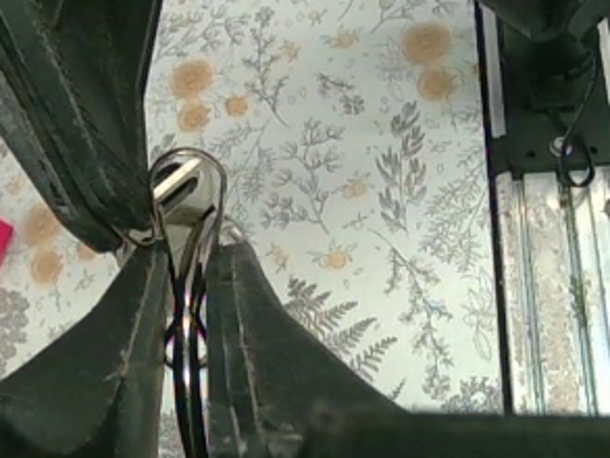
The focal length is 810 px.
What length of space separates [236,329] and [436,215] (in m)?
0.512

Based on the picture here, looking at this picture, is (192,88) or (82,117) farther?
(192,88)

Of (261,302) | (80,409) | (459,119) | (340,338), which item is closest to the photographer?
(80,409)

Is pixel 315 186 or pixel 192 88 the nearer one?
pixel 315 186

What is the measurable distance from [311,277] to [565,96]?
224 mm

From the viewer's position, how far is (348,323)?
58.5 cm

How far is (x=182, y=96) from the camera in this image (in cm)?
69.8

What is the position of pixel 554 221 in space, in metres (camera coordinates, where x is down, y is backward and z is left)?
(-0.006, -0.580, -0.169)

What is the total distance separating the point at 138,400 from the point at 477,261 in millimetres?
520

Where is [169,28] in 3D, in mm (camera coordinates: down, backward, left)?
(-187, -732, 126)

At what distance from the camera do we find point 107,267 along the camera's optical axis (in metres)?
0.648

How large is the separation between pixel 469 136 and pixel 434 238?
0.085 meters

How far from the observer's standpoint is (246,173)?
653 millimetres

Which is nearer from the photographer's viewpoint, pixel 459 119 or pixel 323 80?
pixel 459 119

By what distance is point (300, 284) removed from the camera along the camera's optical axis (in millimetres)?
604

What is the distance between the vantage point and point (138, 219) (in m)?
0.131

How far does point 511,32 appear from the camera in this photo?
0.593 metres

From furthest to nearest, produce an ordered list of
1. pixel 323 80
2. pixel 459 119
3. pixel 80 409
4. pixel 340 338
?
1. pixel 323 80
2. pixel 459 119
3. pixel 340 338
4. pixel 80 409

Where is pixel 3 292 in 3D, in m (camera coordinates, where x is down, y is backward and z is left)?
(0.054, -0.662, 0.254)

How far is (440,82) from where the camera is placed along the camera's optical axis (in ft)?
2.110

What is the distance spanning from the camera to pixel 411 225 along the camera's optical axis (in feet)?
1.977

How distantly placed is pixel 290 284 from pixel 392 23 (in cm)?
23.7

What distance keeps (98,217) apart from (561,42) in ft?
1.631
